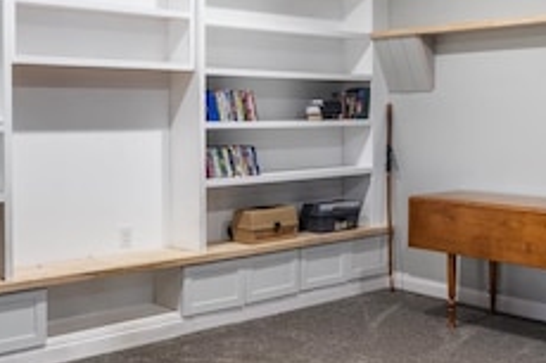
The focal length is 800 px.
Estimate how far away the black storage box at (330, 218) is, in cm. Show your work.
Opposite edges: (299, 218), (360, 215)
Real size ≈ 39.5 cm
Size in pixels = sqrt((360 - 299)^2 + (218 - 215)^2) = 61 px
Distance from the camera = focal length * real size / size in pixels = 800 * 39.5 / 61 = 518.0 cm
